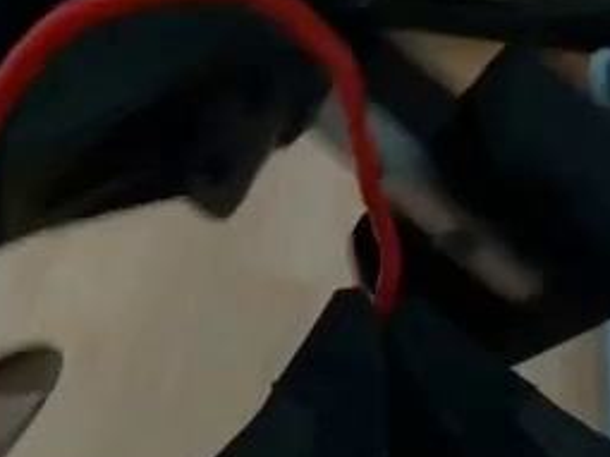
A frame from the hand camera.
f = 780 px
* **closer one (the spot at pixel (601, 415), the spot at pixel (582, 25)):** The spot at pixel (601, 415).
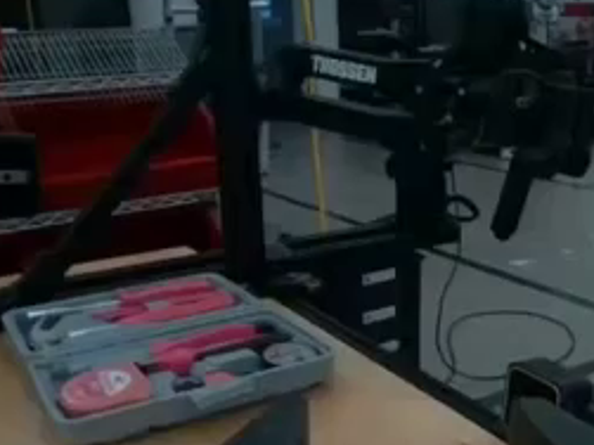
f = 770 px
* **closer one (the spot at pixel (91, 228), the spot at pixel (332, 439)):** The spot at pixel (332, 439).
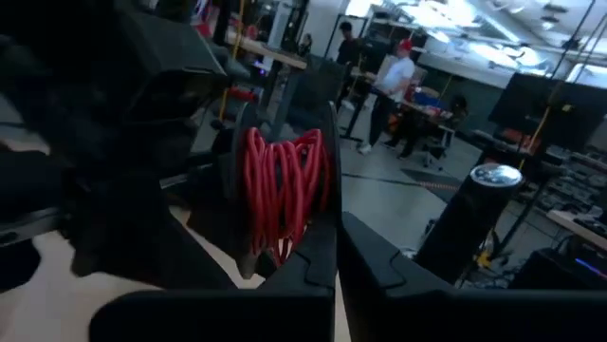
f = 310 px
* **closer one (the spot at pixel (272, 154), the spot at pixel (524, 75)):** The spot at pixel (272, 154).
